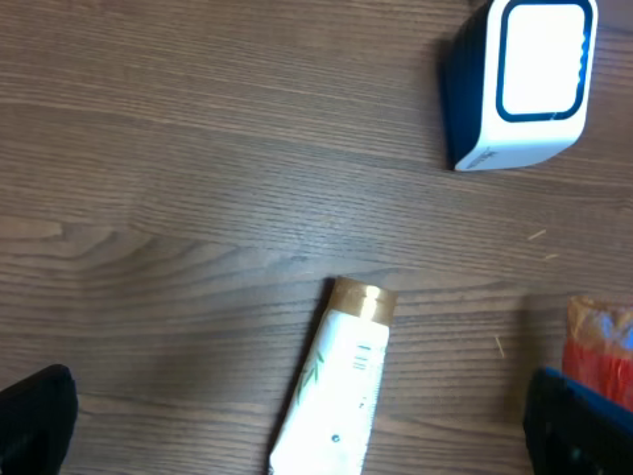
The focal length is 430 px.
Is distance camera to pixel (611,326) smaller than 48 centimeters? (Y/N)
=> Y
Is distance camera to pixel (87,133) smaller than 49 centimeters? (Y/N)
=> Y
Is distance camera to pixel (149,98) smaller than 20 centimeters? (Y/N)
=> N
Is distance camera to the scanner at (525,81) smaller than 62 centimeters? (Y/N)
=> Y
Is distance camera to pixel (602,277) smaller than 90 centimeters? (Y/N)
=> Y
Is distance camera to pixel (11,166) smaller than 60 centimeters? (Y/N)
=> Y
